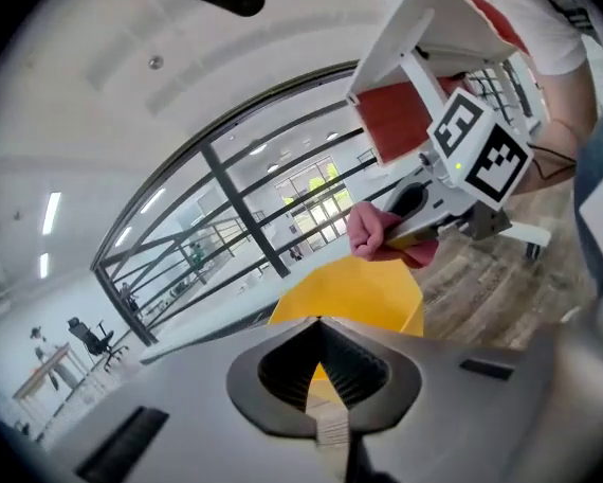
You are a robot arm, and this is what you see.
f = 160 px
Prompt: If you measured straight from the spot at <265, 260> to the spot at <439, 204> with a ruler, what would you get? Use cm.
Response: About 81.8 cm.

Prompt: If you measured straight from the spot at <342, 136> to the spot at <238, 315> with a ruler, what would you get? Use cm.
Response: About 110.4 cm.

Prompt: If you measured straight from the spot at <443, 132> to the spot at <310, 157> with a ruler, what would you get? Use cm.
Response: About 74.8 cm.

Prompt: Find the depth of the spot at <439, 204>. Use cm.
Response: About 12.7 cm.

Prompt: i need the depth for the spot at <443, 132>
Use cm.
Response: About 10.0 cm.

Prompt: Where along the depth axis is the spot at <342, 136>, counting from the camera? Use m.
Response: About 0.713 m.

